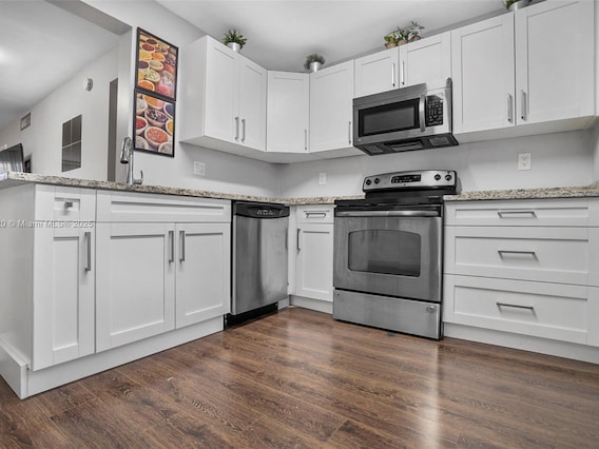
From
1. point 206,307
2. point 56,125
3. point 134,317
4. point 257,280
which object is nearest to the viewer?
point 134,317

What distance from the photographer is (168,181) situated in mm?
2522

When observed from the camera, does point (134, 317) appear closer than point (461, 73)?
Yes

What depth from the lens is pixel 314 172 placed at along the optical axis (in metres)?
3.39

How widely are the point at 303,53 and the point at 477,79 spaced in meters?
1.67

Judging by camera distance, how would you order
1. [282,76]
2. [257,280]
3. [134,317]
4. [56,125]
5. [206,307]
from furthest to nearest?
[56,125]
[282,76]
[257,280]
[206,307]
[134,317]

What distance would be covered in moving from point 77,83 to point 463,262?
4.39 metres

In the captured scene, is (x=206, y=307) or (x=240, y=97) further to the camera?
(x=240, y=97)

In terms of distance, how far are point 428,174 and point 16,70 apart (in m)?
4.73

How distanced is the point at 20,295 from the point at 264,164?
237 centimetres

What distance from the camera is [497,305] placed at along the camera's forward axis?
200 centimetres

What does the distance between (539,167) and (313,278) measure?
183 centimetres

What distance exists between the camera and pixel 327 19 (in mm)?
2667

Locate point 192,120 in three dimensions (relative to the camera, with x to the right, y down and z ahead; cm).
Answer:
(-82, -79, 251)

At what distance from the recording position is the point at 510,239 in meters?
1.97

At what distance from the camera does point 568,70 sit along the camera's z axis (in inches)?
76.8

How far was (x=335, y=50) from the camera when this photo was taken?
313 centimetres

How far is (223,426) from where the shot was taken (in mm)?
1170

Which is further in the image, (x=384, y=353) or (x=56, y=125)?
(x=56, y=125)

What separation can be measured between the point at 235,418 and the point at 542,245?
1840mm

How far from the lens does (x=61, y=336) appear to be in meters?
1.43

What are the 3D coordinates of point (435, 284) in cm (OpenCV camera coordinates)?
(87, 39, 215)

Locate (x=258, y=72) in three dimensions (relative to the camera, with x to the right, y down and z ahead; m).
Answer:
(-0.35, -1.32, 2.87)
